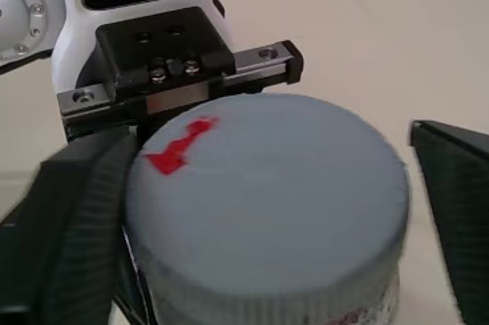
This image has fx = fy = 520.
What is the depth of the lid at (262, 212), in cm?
8.4
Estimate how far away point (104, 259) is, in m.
0.077
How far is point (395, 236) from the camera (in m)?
0.080
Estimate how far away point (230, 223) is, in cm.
8.0
